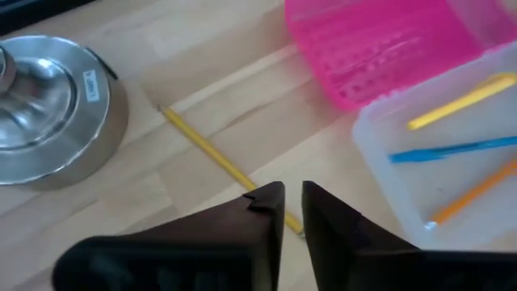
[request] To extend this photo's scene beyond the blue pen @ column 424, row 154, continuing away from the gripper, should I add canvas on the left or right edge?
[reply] right
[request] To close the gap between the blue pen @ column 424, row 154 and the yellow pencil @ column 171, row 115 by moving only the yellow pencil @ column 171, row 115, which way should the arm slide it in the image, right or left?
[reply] right
